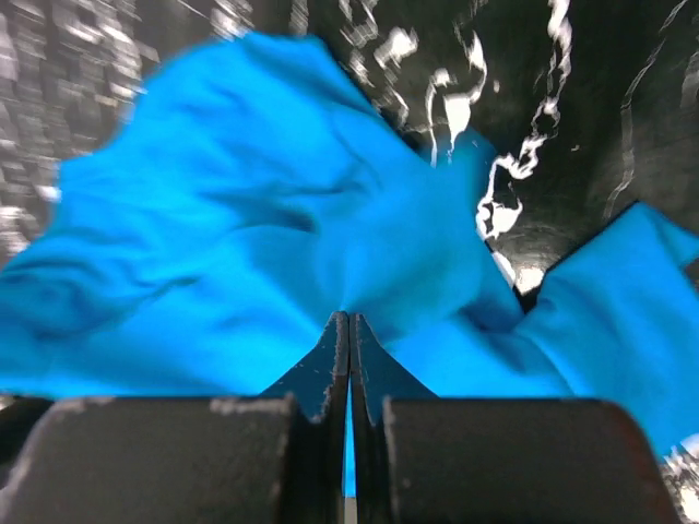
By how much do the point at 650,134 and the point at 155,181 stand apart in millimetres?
304

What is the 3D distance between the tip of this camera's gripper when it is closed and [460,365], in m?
0.106

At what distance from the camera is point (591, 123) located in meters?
0.206

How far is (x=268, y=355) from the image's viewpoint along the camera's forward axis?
317 millimetres

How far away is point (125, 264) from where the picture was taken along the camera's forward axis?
0.357 metres

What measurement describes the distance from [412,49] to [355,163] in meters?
0.067

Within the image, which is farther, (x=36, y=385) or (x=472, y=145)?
(x=36, y=385)

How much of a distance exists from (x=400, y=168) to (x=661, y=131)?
0.124 m

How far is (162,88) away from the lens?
28.9 cm

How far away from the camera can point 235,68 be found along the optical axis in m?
0.256

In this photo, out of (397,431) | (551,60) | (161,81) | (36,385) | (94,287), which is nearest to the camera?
(397,431)

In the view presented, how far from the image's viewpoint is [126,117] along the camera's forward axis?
0.325 meters

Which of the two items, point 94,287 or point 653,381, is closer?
point 653,381

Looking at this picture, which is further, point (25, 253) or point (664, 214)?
point (25, 253)

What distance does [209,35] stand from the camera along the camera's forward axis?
0.276m

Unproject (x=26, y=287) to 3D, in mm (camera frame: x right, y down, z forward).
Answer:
(-294, 19, 380)

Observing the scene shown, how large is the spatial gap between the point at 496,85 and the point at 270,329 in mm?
213

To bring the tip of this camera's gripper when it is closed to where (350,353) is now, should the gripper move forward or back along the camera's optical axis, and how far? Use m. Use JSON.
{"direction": "back", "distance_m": 0.043}

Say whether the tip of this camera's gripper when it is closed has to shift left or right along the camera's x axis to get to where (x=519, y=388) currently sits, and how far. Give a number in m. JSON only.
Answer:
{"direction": "right", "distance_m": 0.087}

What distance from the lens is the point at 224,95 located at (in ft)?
0.876

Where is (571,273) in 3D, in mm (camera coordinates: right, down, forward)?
(113, 3, 220)

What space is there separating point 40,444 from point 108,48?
14.39 inches

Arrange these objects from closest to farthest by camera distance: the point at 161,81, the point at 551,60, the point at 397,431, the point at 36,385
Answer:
1. the point at 397,431
2. the point at 551,60
3. the point at 161,81
4. the point at 36,385

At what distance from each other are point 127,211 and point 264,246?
142 mm

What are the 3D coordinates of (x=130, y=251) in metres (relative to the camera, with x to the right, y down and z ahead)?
(-0.185, -0.013, 0.352)

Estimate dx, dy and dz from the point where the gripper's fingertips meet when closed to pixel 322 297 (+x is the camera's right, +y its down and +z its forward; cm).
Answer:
(-1.8, 0.0, 12.1)

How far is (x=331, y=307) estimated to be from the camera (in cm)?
26.5
